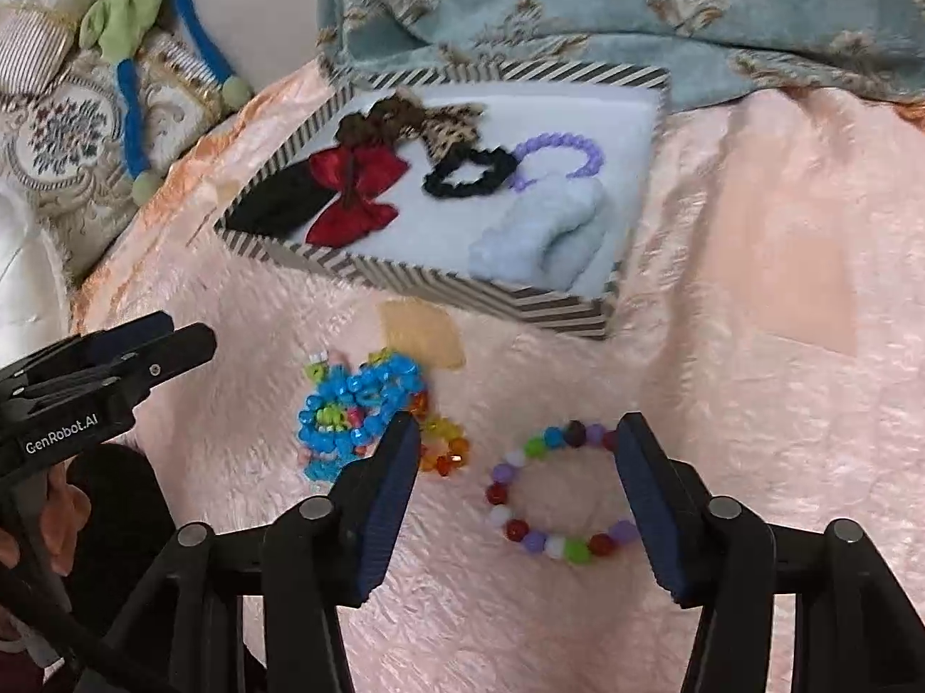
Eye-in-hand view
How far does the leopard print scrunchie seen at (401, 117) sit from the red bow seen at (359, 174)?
6.9 centimeters
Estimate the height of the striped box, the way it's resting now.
3.2 centimeters
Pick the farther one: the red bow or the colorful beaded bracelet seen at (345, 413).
The red bow
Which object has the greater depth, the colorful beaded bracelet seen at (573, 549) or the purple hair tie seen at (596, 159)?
The purple hair tie
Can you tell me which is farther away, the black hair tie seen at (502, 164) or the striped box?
The black hair tie
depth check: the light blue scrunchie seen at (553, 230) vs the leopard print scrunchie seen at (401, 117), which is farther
The leopard print scrunchie
